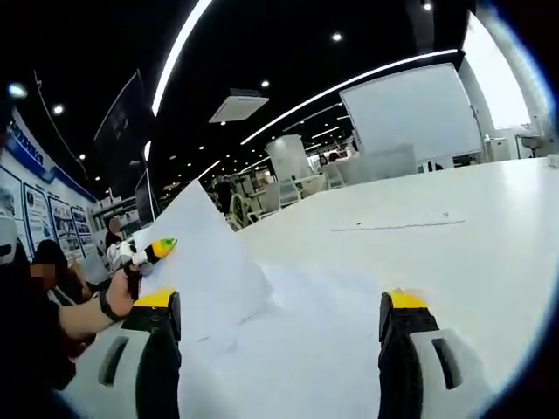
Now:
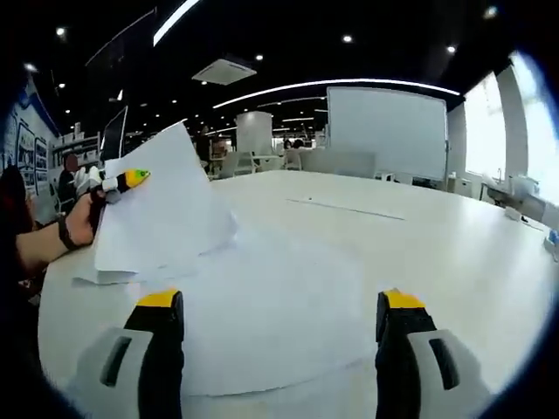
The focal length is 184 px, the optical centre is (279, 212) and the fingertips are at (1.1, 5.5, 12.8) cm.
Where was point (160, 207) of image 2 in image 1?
[192, 276]
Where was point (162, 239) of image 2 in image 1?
[199, 309]
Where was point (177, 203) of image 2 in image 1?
[208, 270]
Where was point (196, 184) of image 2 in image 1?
[224, 244]
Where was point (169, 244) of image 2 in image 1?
[208, 314]
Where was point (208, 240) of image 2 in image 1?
[246, 305]
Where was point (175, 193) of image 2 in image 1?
[204, 259]
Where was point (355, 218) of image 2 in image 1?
[409, 238]
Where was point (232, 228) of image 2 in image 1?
[267, 288]
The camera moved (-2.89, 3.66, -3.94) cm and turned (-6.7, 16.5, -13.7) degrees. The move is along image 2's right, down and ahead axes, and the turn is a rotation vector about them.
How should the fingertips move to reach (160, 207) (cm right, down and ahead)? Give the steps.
In image 1: (192, 276)
Lens distortion: too large to triangulate
Depth ≈ 25.0 cm
Right of the camera ≈ -19.1 cm
Down from the camera ≈ -0.8 cm
Offset = (right, down, depth) - fingertips = (-19.1, -0.8, 25.0) - (1.1, 5.5, 12.8) = (-20.2, -6.3, 12.2) cm
Between the fingers? no
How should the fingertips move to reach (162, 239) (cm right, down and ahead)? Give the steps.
In image 1: (199, 309)
Lens distortion: large, but it mostly cancels out here
With the camera's turn undone = (199, 309) rotated by (6.7, -16.5, 13.7) degrees = (108, 269)
Disparity in x = 108 - 162 = -54 px
Pixels from centre = 108 - 279 = -171 px
Depth = (focal length * move right - pixels from centre * move ahead) / disparity = (184 * (-2.89) - (-171) * (-3.94)) / (-54) = (-531.76 - 673.74) / (-54) = -1205.5 / (-54) = 22.3 cm
Right of the camera ≈ -16.9 cm
Down from the camera ≈ 4.0 cm
Offset = (right, down, depth) - fingertips = (-16.9, 4.0, 22.3) - (1.1, 5.5, 12.8) = (-18.0, -1.5, 9.5) cm
Between the fingers? no
